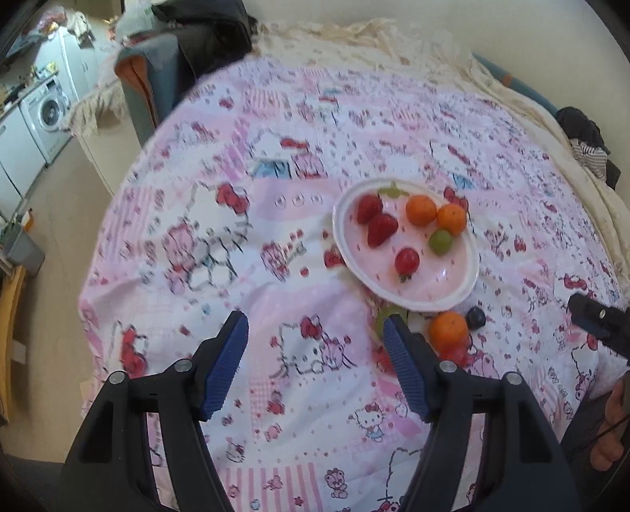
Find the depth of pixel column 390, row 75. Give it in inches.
Close to 27.0 in.
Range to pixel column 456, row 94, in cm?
Approximately 68.9 cm.
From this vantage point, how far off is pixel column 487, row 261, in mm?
Around 284 mm.
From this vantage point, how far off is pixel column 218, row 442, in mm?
It's 148 mm away.
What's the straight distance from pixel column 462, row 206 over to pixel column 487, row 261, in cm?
The distance is about 9.7 cm.
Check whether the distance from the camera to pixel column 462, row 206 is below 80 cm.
Yep
